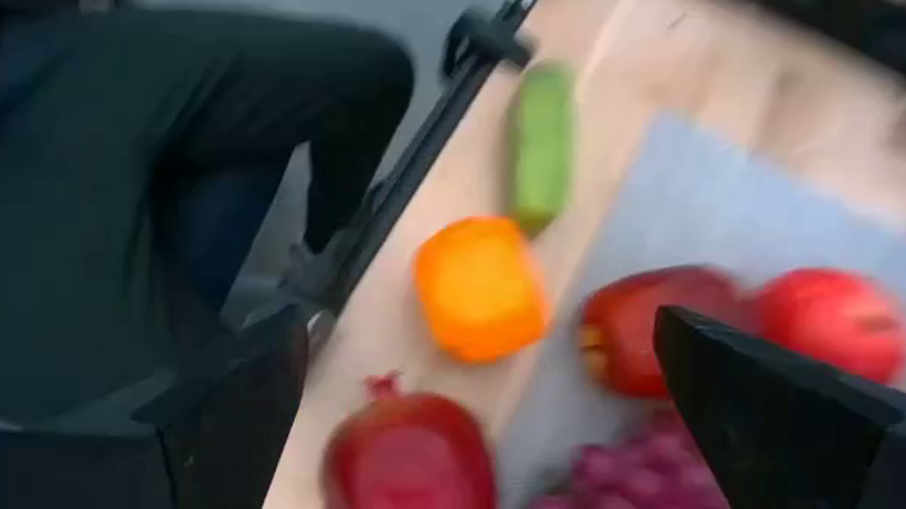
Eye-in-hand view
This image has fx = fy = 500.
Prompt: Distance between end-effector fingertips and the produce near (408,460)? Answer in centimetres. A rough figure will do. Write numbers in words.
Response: Twelve centimetres

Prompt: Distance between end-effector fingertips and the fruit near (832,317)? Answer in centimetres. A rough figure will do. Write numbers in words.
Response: Twenty-four centimetres

